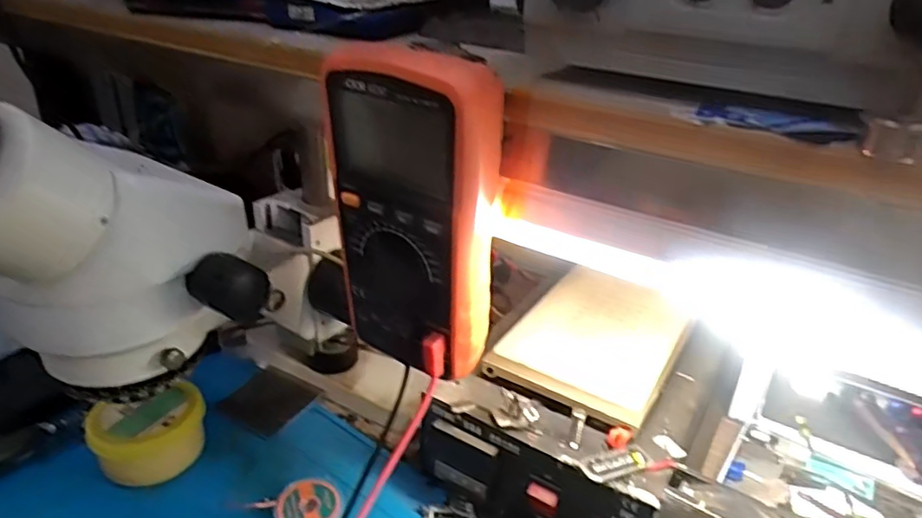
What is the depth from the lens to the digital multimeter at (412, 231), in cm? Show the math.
Opposite edges: (412, 46), (412, 366)
Physical size across the line of sight ≈ 17.2 cm
Size in the image = 366 − 46 = 320 px
Focal length ≈ 600 px
Distance = focal length × physical size ÷ size in the image = 600 × 17.2 ÷ 320 = 32.2 cm
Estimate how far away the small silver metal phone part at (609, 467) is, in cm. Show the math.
Opposite edges: (584, 473), (646, 455)
Physical size across the line of sight ≈ 3.9 cm
Size in the image = √((646 − 584)² + (473 − 455)²) = 65 px
Distance = focal length × physical size ÷ size in the image = 600 × 3.9 ÷ 65 = 36.0 cm
